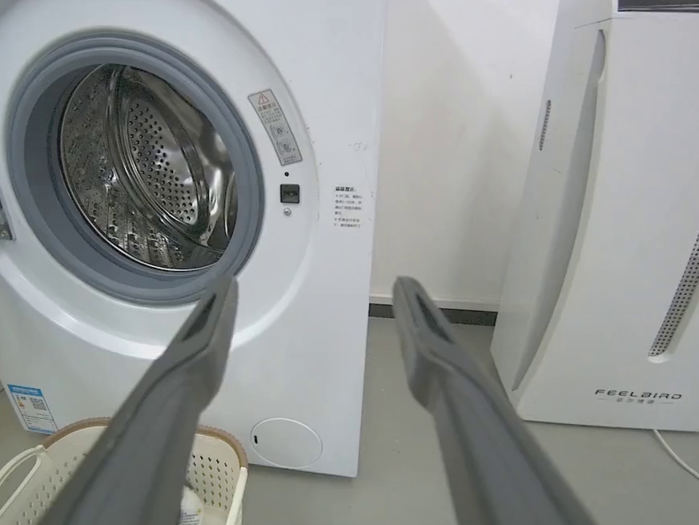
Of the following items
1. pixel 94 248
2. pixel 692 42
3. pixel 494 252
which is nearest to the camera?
pixel 692 42

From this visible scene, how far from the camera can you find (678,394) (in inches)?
27.76

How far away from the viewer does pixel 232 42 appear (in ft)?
1.260

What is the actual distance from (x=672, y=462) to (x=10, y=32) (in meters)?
1.160

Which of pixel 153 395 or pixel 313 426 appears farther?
pixel 313 426

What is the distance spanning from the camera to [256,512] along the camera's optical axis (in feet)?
1.913

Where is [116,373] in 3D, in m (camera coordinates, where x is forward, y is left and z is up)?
(0.559, 0.353, -0.169)

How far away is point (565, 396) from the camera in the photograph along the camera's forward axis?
28.84 inches

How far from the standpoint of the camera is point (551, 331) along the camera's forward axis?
0.672 metres

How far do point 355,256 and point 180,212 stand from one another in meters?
0.568

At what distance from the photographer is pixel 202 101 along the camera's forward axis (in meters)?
0.406

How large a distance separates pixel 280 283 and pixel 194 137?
0.457 metres

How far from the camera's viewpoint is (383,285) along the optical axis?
103.1 cm

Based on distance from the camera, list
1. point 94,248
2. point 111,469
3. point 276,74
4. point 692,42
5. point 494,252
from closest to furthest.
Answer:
point 111,469 → point 276,74 → point 692,42 → point 94,248 → point 494,252

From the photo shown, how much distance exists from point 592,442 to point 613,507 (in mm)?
129

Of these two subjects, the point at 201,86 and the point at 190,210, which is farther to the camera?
the point at 190,210

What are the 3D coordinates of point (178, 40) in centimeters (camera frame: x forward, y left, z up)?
(38.6, 17.5, 22.9)

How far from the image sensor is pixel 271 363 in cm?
53.0

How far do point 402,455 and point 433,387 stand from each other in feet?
2.274

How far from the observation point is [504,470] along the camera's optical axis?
65 mm

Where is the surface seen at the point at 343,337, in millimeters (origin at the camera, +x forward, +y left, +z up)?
(504, 8, -95)

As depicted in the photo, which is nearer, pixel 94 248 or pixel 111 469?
pixel 111 469

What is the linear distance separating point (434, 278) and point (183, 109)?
2.271 feet
